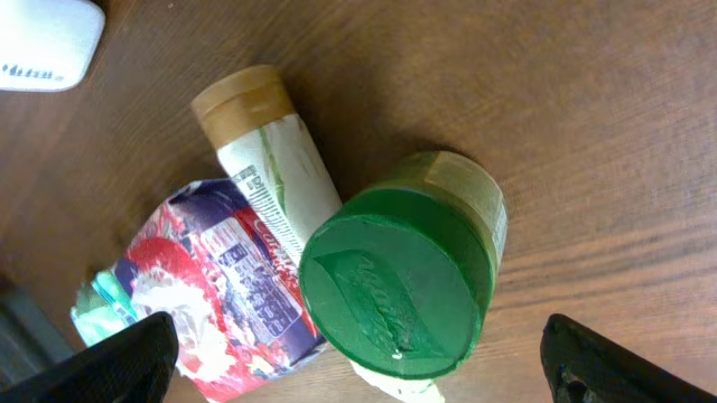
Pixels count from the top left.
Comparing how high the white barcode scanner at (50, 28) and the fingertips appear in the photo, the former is higher.
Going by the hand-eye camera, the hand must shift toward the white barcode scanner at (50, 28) up.
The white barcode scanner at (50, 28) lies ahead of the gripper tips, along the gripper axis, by 7.1 inches.
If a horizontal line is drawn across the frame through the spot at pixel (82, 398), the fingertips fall above it.
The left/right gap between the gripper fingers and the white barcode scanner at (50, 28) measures 7.6 inches to the left.
